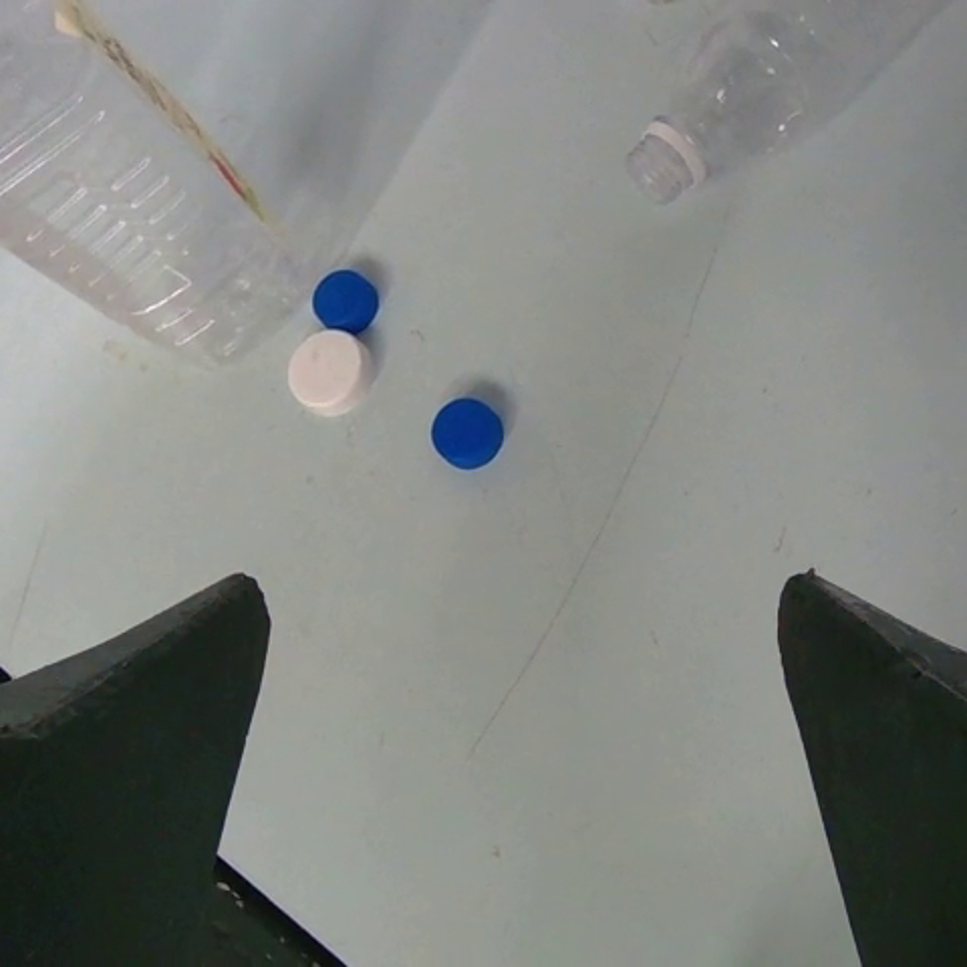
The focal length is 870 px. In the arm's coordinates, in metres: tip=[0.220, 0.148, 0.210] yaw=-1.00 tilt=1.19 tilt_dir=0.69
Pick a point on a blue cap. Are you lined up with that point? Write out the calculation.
Blue cap: at (347, 297)
Where the gripper would land if it went straight down: (681, 674)
Offset right in the image ≈ -0.145 m
Offset up in the image ≈ 0.180 m
Image right, in the arm's axes = (cos(yaw), sin(yaw)) = (cos(-1.00), sin(-1.00)) = (0.540, -0.841)
Image up, in the arm's axes = (-sin(yaw), cos(yaw)) = (0.841, 0.540)
Move = offset right · image right + offset up · image up = -0.145 · (0.540, -0.841) + 0.180 · (0.841, 0.540) = (0.073, 0.219) m
Target = tip + move = (0.220, 0.148) + (0.073, 0.219) = (0.293, 0.367) m
Length of the move = √(0.073² + 0.219²) = 0.231 m
Lined up (within 0.02 m)? 0.231 ≥ 0.02, so no
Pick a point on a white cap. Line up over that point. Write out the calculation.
White cap: at (335, 361)
Where the gripper would land if it went straight down: (681, 674)
Offset right in the image ≈ -0.149 m
Offset up in the image ≈ 0.147 m
Image right, in the arm's axes = (cos(yaw), sin(yaw)) = (cos(-1.00), sin(-1.00)) = (0.540, -0.841)
Image up, in the arm's axes = (-sin(yaw), cos(yaw)) = (0.841, 0.540)
Move = offset right · image right + offset up · image up = -0.149 · (0.540, -0.841) + 0.147 · (0.841, 0.540) = (0.043, 0.205) m
Target = tip + move = (0.220, 0.148) + (0.043, 0.205) = (0.263, 0.353) m
Length of the move = √(0.043² + 0.205²) = 0.209 m
Lined up before moving (within 0.02 m)? 0.209 ≥ 0.02, so no
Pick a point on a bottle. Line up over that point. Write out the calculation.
Bottle: at (9, 105)
Where the gripper would land if it went straight down: (681, 674)
Offset right in the image ≈ -0.188 m
Offset up in the image ≈ 0.179 m
Image right, in the arm's axes = (cos(yaw), sin(yaw)) = (cos(-1.00), sin(-1.00)) = (0.540, -0.841)
Image up, in the arm's axes = (-sin(yaw), cos(yaw)) = (0.841, 0.540)
Move = offset right · image right + offset up · image up = -0.188 · (0.540, -0.841) + 0.179 · (0.841, 0.540) = (0.049, 0.255) m
Target = tip + move = (0.220, 0.148) + (0.049, 0.255) = (0.269, 0.403) m
Length of the move = √(0.049² + 0.255²) = 0.260 m
Lined up before moving (within 0.02 m)? 0.260 ≥ 0.02, so no
